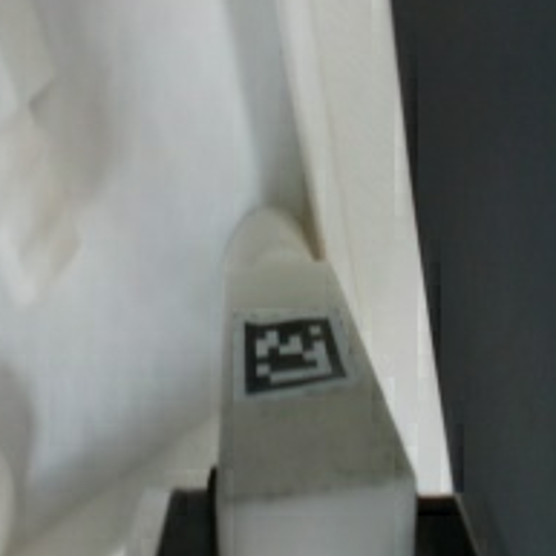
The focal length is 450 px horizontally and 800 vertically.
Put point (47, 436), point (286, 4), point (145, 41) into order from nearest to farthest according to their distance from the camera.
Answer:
point (286, 4), point (145, 41), point (47, 436)

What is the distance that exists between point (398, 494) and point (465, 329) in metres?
0.124

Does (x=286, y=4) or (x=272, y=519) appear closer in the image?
(x=272, y=519)

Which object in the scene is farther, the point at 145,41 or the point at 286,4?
the point at 145,41

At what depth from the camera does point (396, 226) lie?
0.134 metres

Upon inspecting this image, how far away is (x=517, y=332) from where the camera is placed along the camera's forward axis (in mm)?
184

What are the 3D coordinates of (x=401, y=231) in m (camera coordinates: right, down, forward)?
(0.037, -0.008, 0.134)

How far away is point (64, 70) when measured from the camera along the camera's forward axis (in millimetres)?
138

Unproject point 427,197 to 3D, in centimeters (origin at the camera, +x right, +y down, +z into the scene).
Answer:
(5.5, -1.7, 16.6)

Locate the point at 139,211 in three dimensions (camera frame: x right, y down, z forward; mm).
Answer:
(-45, -12, 149)

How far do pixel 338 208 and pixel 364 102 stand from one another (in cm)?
1.8

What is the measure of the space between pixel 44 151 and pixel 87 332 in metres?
0.041

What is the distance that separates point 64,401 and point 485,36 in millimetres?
162

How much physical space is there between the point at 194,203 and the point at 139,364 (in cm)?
3.8

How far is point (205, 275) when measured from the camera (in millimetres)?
157

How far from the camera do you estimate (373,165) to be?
0.129m

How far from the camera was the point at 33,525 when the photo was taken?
167mm

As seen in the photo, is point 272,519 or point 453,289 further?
point 453,289

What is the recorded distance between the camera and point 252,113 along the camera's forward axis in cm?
14.8

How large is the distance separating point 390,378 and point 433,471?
27 millimetres

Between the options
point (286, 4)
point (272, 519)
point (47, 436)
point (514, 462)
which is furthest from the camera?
point (514, 462)

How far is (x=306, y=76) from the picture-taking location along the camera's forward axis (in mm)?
122

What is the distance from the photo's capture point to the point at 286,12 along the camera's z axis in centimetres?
11.8
